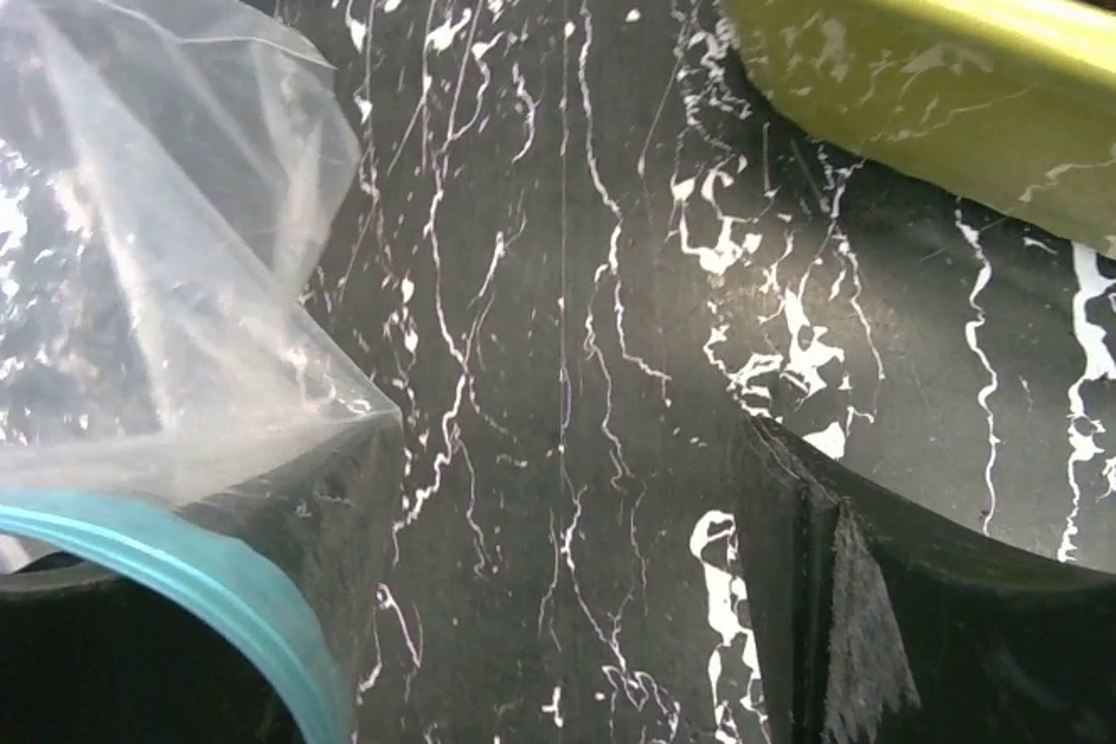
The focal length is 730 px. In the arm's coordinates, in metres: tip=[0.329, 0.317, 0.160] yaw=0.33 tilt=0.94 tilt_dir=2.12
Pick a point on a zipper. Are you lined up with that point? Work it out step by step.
Zipper: at (177, 568)
Going straight down, the gripper lands at: (678, 401)
Offset right in the picture ≈ -0.013 m
Offset up in the picture ≈ -0.007 m
Picture right, in the arm's axes = (cos(yaw), sin(yaw)) = (cos(0.33), sin(0.33)) = (0.946, 0.324)
Picture up, in the arm's axes = (-sin(yaw), cos(yaw)) = (-0.324, 0.946)
Move = offset right * picture right + offset up * picture up = -0.013 * (0.946, 0.324) + (-0.007) * (-0.324, 0.946) = (-0.010, -0.011) m
Goal = tip + move = (0.329, 0.317) + (-0.010, -0.011) = (0.319, 0.306) m
Length of the move = sqrt((-0.010)^2 + (-0.011)^2) = 0.015 m
Lined up (within 0.02 m)? 0.015 < 0.02, so yes
